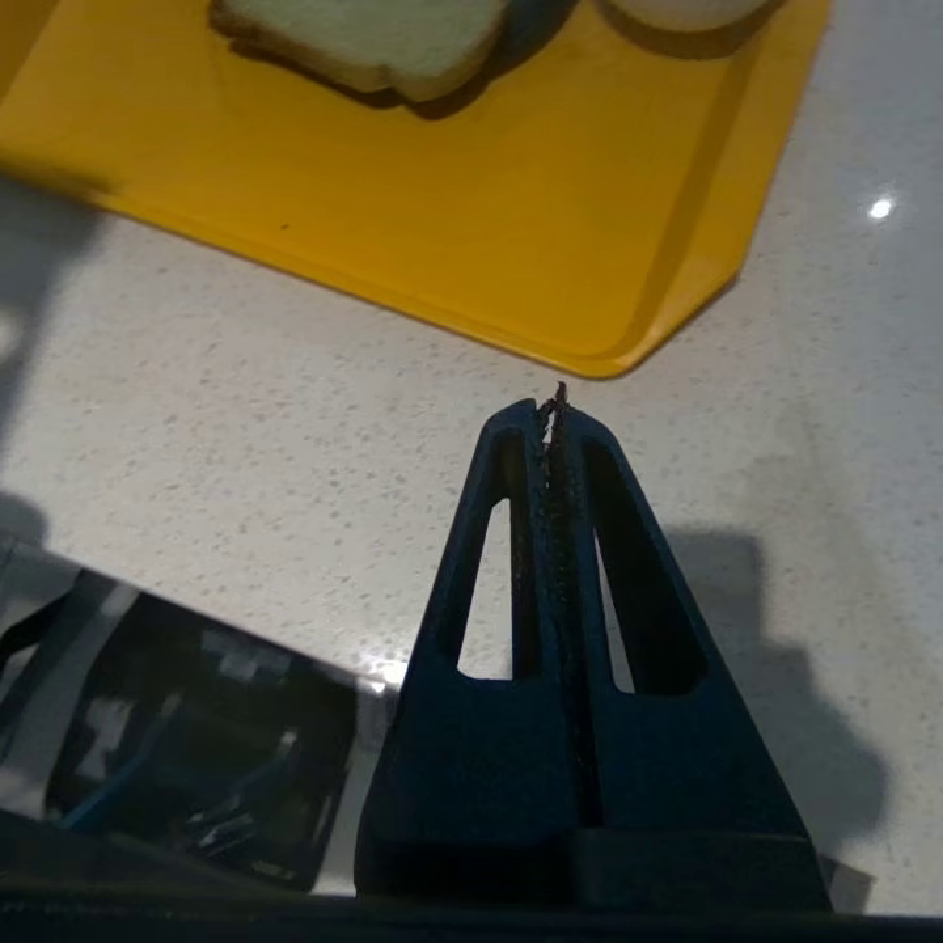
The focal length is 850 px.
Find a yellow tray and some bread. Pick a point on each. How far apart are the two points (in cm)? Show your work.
Yellow tray: pixel (537, 218), depth ≈ 40.9 cm
Bread: pixel (409, 47), depth ≈ 39.4 cm
Offset across the image ≈ 9.7 cm
Depth offset = 40.9 - 39.4 = 1.5 cm
Total distance = sqrt(offset across the image^2 + depth offset^2) = sqrt(9.7^2 + 1.5^2) = 9.8 cm
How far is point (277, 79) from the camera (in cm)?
43.3
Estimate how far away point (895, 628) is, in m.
0.36
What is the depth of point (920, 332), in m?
0.39
